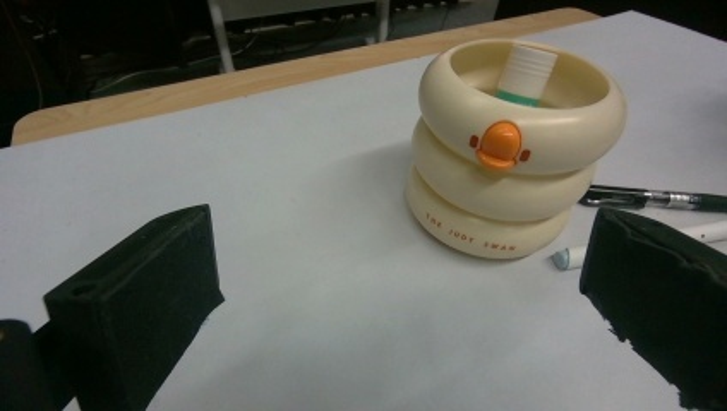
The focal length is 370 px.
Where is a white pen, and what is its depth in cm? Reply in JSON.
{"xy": [710, 233], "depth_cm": 23.1}
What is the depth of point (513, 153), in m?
0.160
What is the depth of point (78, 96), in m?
1.382
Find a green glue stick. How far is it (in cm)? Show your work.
Location: (530, 62)
Opposite edges: (504, 67), (546, 83)
Size in pixels = √((546 - 504)² + (83 - 67)²) = 45 px
Actual size ≈ 2.5 cm
Distance from the camera = focal length × actual size / size in pixels = 370 × 2.5 / 45 = 20.6 cm
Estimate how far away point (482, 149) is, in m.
0.165
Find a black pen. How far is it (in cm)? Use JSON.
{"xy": [604, 196], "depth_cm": 25.7}
